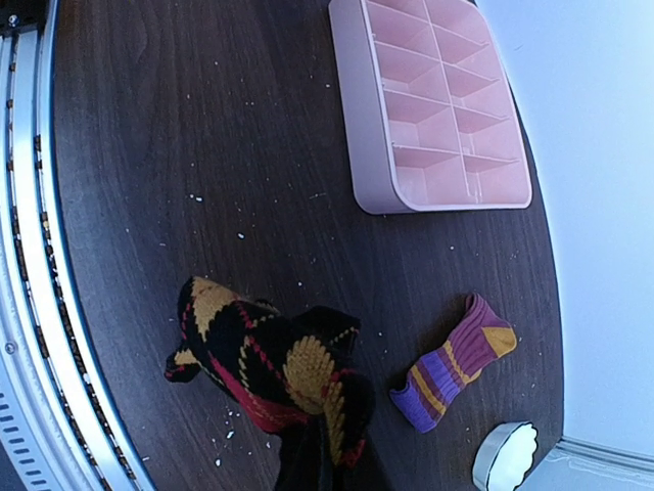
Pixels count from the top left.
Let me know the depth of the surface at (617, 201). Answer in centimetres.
approx. 46.0 centimetres

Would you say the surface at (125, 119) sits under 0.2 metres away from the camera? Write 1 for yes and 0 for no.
0

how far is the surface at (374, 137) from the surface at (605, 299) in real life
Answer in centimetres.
approx. 55.8 centimetres

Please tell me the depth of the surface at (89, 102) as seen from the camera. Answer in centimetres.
approx. 24.6 centimetres

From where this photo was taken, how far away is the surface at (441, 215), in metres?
approx. 0.427 metres

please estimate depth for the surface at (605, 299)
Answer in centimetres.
approx. 51.0 centimetres

